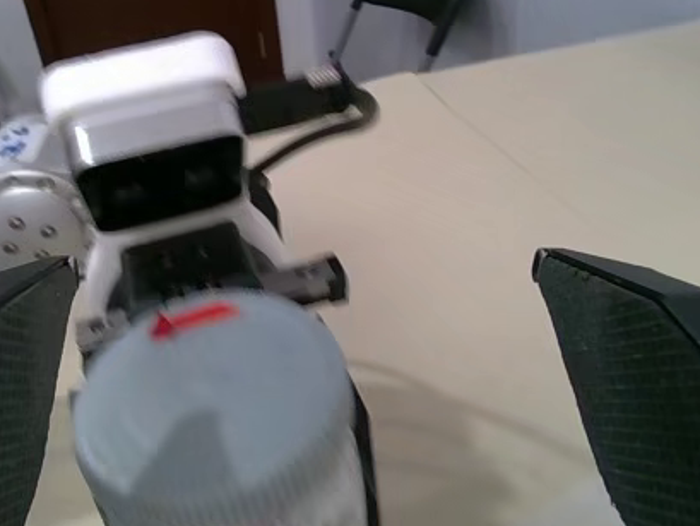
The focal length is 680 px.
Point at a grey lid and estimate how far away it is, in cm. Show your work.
Location: (207, 424)
Opposite edges: (76, 446), (348, 378)
Apparent span = √((348 − 76)² + (446 − 378)²) = 280 px
True span ≈ 4.8 cm
Distance from the camera = focal length × true span ÷ apparent span = 680 × 4.8 ÷ 280 = 11.7 cm
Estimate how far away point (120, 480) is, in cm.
10.8
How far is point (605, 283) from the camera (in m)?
0.084
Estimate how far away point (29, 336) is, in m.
0.084
